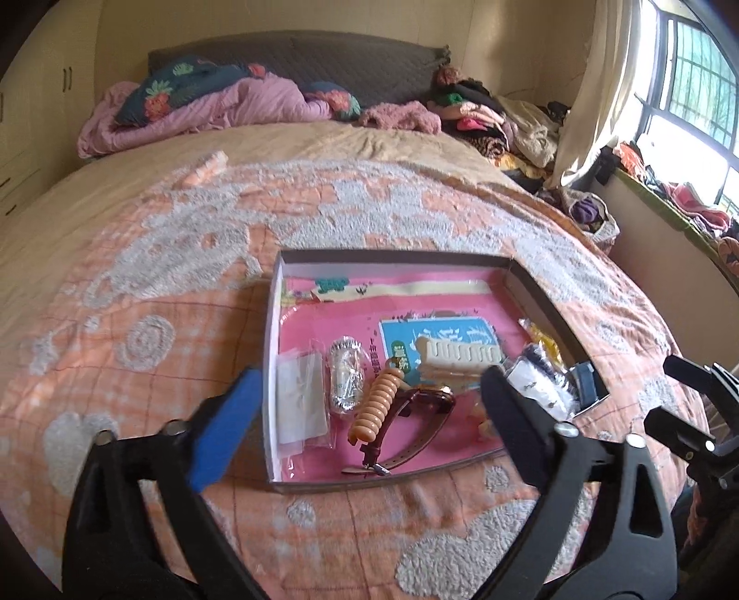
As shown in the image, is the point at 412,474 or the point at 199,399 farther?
the point at 199,399

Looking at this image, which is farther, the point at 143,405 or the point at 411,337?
the point at 411,337

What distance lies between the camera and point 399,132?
3.827ft

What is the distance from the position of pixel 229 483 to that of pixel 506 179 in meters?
1.06

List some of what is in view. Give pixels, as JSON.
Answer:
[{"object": "peach spiral hair tie", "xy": [377, 406]}]

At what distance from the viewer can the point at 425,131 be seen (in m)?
1.25

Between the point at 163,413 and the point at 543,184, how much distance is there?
1948mm

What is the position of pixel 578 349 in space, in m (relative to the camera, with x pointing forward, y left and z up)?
(0.245, -0.229, -0.060)

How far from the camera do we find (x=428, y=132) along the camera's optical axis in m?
1.25

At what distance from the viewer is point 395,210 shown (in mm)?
494

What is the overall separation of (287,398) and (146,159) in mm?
1058

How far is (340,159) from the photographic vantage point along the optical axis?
2.297ft

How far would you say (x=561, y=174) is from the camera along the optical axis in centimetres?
131.2

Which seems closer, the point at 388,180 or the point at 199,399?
the point at 199,399

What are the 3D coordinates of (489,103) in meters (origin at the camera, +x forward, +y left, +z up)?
(1.384, -0.763, 1.209)

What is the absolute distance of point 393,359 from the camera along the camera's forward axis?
24.8 centimetres

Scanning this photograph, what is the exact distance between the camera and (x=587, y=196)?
1.27 meters

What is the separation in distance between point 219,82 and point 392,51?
1171mm
